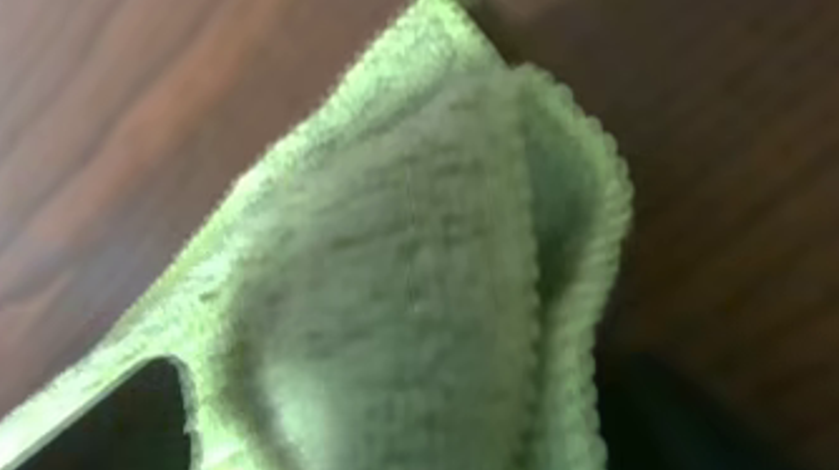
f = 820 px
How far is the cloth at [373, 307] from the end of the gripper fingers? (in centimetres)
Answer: 1.7 centimetres.
